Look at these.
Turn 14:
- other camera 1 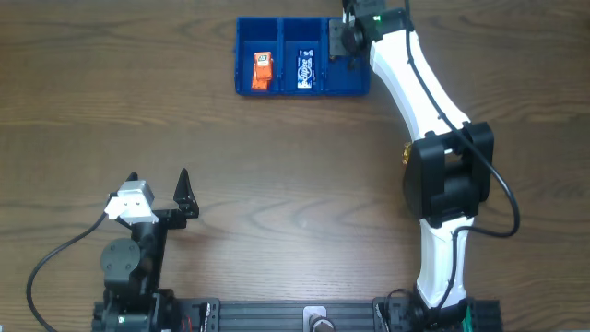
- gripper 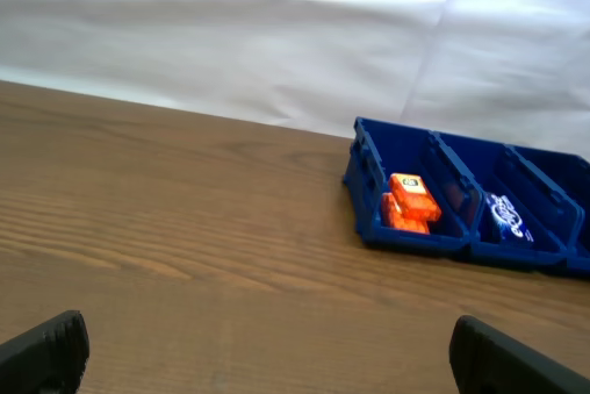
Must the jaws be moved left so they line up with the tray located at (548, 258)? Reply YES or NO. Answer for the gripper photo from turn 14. NO.
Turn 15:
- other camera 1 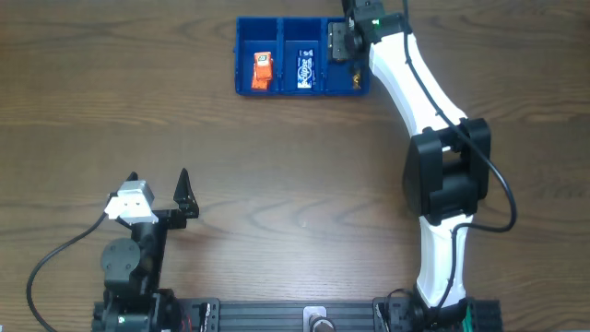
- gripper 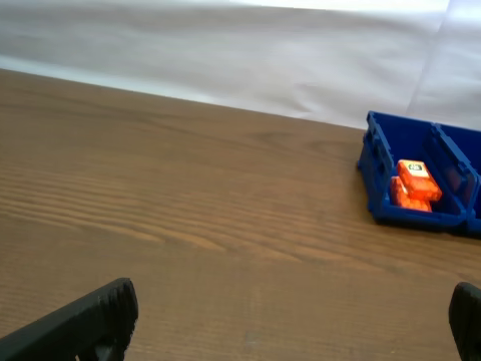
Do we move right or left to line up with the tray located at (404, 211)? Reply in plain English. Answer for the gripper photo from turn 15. Right.
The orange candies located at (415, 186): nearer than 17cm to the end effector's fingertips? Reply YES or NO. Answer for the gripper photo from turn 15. NO.
